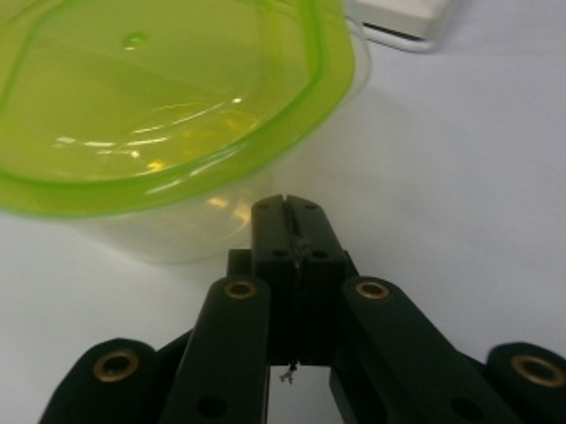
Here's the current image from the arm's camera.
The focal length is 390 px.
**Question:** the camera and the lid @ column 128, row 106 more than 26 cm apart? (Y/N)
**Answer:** N.

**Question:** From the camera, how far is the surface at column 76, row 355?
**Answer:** 11 cm.

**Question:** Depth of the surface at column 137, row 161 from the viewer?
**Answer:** 14 cm.

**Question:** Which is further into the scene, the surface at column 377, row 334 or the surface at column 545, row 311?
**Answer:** The surface at column 545, row 311.

